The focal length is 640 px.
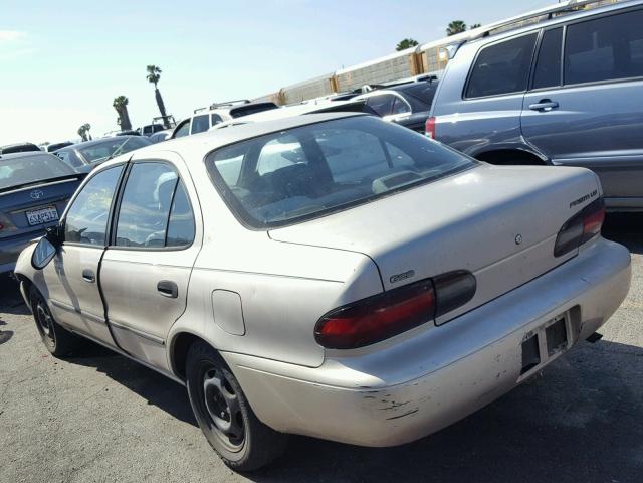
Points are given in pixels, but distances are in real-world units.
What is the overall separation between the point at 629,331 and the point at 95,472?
313 centimetres

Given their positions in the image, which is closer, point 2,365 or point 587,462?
point 587,462

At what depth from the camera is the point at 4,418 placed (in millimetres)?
4312

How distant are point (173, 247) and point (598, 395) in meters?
2.24

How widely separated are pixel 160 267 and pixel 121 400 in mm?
1506

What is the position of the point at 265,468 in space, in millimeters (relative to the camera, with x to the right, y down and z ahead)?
(-265, 1078, 3059)

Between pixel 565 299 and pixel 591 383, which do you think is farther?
pixel 591 383

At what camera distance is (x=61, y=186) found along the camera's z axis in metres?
7.39

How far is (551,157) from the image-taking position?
17.4 ft

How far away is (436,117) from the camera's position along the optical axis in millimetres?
6070

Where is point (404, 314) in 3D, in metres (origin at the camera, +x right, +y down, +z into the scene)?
(0.30, 0.26, 2.30)

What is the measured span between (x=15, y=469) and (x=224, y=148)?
2.15 metres

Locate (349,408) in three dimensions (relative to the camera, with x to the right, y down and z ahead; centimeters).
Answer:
(10, 59, 227)

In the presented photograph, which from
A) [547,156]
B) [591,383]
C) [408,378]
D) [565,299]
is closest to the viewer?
[408,378]

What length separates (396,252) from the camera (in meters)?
2.31

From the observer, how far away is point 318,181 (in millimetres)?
3145

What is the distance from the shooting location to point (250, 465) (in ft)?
9.70

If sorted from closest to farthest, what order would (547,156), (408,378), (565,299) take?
(408,378) → (565,299) → (547,156)

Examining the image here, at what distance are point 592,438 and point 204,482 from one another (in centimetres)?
180

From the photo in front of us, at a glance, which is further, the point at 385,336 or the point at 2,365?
the point at 2,365

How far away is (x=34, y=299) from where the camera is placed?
17.5ft

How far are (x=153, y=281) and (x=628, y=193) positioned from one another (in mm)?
3733

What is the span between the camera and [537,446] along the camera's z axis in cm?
287
